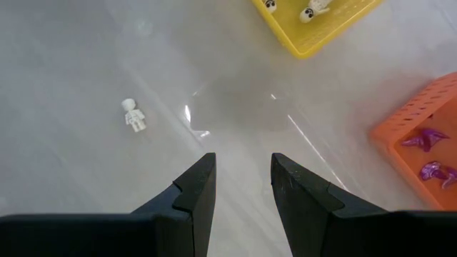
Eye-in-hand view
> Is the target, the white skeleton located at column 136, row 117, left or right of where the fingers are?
Looks like left.
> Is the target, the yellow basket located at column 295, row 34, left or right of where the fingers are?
Looks like right.
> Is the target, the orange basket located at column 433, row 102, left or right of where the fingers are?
Looks like right.
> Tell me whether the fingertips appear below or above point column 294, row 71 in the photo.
The fingertips appear below point column 294, row 71 in the photo.
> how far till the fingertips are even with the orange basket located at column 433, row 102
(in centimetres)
Approximately 8.7 cm.
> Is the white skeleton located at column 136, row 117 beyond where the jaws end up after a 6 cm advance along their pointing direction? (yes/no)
Yes
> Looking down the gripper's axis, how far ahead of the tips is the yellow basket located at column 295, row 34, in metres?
About 0.141 m along the axis.
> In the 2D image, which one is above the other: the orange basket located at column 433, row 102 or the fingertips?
In the 2D image, the orange basket located at column 433, row 102 is above the fingertips.
